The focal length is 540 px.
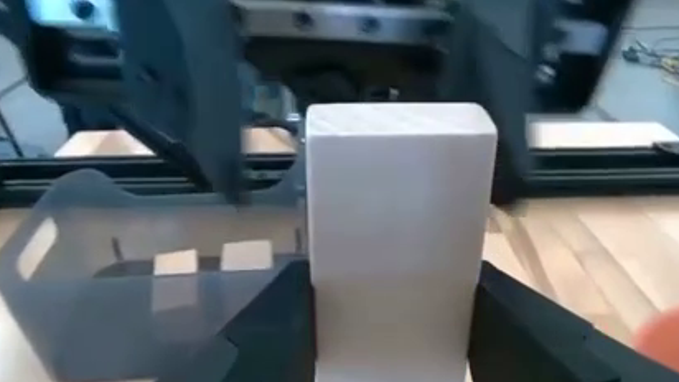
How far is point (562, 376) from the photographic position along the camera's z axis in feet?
0.21

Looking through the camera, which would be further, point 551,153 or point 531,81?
point 551,153

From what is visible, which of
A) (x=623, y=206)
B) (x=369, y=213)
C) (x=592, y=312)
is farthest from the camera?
(x=623, y=206)

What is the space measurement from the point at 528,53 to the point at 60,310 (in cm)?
27.0

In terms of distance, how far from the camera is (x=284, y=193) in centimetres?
41.8

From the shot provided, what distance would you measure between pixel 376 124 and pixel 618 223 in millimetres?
459

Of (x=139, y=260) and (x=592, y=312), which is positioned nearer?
(x=592, y=312)

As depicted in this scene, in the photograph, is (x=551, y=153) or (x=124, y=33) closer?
(x=124, y=33)

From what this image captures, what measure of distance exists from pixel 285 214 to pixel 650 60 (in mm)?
4275

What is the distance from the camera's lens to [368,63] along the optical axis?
165mm

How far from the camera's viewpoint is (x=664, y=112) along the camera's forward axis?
3089 millimetres

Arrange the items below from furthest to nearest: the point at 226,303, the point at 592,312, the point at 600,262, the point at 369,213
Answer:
the point at 600,262
the point at 592,312
the point at 226,303
the point at 369,213

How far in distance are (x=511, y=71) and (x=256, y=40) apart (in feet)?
0.24

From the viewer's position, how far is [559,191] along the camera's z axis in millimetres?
510

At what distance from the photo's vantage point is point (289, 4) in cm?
15.3

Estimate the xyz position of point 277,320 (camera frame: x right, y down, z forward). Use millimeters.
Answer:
(-9, 19, 77)

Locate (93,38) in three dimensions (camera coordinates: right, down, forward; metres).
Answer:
(-0.070, -0.043, 0.151)

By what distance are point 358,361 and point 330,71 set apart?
0.319 ft

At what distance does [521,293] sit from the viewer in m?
0.09

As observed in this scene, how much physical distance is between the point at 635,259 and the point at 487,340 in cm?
40.0

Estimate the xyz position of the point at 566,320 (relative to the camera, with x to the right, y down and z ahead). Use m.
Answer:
(0.034, 0.019, 0.078)

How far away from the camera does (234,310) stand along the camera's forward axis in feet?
0.97

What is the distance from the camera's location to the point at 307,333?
86mm
